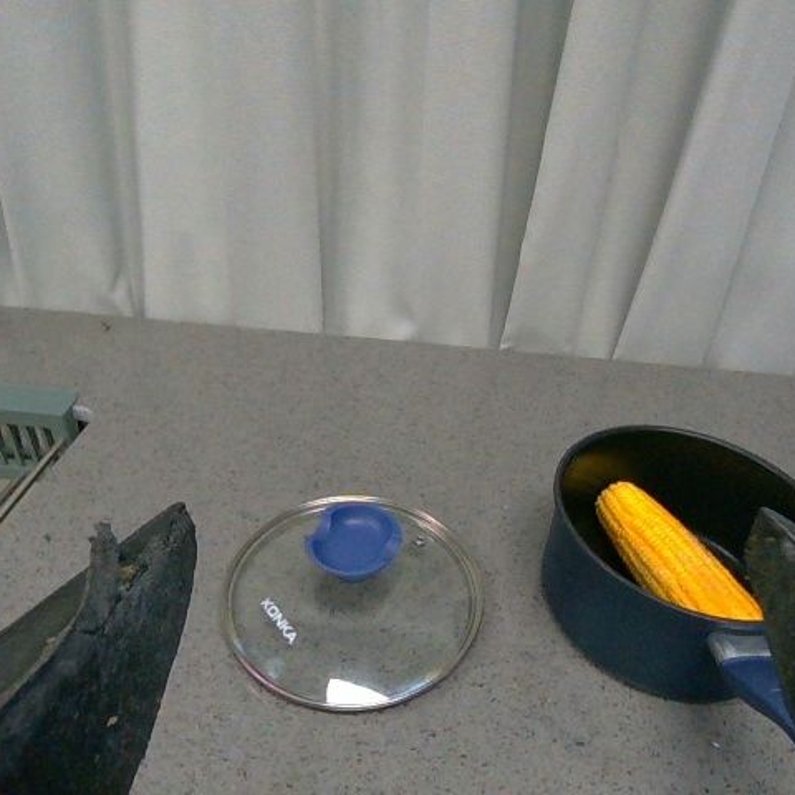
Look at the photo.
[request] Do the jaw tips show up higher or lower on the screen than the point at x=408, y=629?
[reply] The jaw tips are higher in the photo.
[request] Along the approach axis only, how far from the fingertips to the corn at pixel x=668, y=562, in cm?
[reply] About 21.9cm.
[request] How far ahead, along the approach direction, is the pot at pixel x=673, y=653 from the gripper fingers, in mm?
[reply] About 166mm.
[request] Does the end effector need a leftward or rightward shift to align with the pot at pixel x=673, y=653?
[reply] For the pot at pixel x=673, y=653, it's right.
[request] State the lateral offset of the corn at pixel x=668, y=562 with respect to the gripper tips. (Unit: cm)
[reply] Should be 15.0cm to the right.
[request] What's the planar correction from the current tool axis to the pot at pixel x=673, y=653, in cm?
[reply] The gripper should go 13.8cm to the right and 22.7cm down.
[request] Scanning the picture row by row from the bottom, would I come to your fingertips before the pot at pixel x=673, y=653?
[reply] No.
